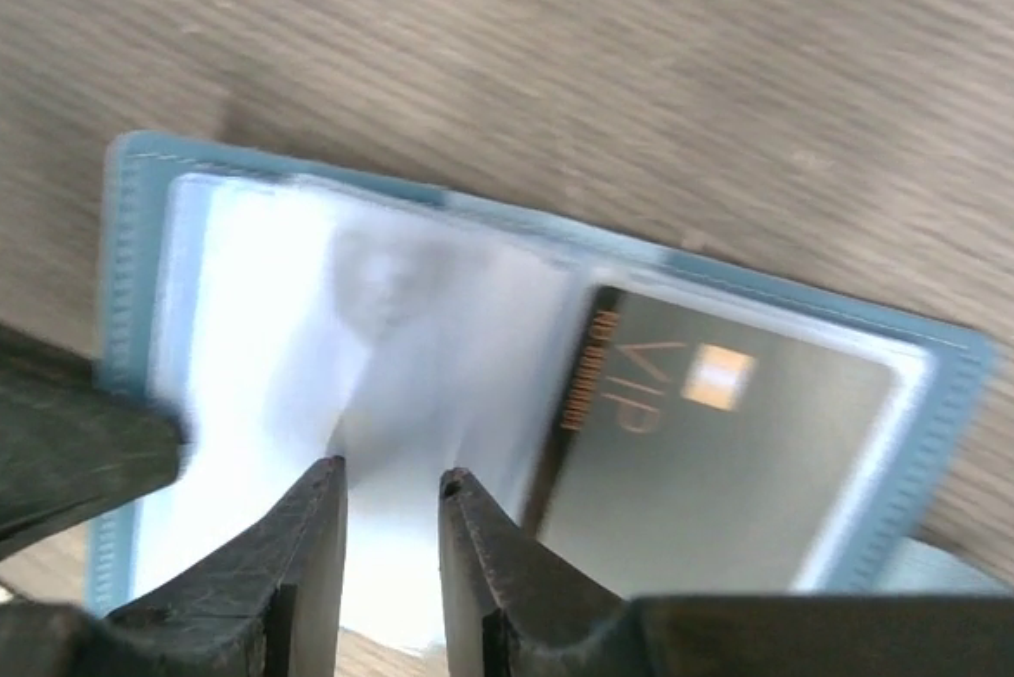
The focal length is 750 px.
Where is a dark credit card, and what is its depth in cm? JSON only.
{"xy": [717, 411], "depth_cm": 14.6}
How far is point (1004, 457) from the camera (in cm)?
13.4
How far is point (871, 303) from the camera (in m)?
0.132
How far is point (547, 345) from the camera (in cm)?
14.0
